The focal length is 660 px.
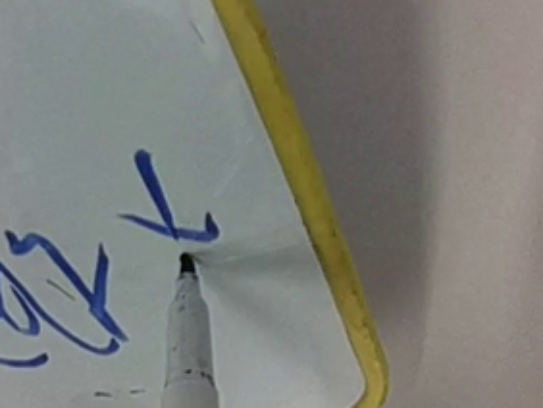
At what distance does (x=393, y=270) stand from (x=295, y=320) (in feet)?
0.219

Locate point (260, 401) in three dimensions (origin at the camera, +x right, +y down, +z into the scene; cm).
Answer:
(-0.2, 5.2, 17.0)

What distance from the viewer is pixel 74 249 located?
146mm

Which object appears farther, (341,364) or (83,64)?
(341,364)

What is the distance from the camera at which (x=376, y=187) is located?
0.223m

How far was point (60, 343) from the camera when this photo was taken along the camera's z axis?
0.551 feet

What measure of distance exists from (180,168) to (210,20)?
0.105 feet

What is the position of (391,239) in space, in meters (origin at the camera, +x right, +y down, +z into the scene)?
(0.039, 0.011, 0.212)

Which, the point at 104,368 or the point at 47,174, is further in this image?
the point at 104,368

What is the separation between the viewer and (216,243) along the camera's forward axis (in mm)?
140

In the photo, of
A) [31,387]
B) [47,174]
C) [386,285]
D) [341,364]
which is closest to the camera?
[47,174]

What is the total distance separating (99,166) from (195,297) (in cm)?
3.3

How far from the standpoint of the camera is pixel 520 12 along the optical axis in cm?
23.2

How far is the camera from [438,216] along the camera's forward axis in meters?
0.210

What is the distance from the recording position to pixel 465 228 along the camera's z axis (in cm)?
20.5

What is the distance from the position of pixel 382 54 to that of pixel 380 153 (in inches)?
1.69

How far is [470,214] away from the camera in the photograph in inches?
8.12

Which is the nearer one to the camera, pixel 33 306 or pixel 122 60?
pixel 122 60

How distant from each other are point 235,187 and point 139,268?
33 mm

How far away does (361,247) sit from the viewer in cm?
21.5

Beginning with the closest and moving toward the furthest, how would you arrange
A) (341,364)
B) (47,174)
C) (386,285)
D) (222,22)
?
(222,22) → (47,174) → (341,364) → (386,285)

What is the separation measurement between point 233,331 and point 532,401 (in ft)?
0.294

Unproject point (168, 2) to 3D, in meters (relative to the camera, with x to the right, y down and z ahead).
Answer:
(-0.017, -0.034, 0.109)
